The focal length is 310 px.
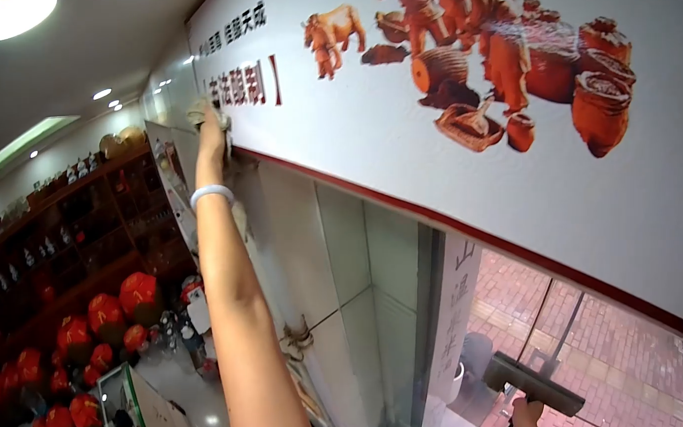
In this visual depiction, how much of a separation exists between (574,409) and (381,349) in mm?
852

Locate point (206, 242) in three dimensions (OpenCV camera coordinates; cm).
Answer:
(-15.4, 3.1, 32.1)

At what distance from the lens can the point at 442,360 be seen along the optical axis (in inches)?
41.15

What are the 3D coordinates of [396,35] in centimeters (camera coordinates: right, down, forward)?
(3.0, -10.6, 15.7)

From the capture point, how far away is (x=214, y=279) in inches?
11.53

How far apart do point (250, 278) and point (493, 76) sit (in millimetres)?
288

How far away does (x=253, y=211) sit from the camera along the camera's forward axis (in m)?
0.63

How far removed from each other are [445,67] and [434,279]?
2.271 ft

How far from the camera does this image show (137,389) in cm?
148.7

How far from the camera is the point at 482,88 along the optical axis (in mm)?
132

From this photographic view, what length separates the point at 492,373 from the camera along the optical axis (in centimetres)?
48.0

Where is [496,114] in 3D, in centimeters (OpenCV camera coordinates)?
(7.5, -5.0, 13.2)

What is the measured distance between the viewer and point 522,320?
107.19 inches

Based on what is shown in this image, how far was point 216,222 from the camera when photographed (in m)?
0.33

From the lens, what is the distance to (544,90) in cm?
10.8

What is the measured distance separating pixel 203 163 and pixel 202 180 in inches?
1.17

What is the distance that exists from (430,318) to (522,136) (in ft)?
2.68
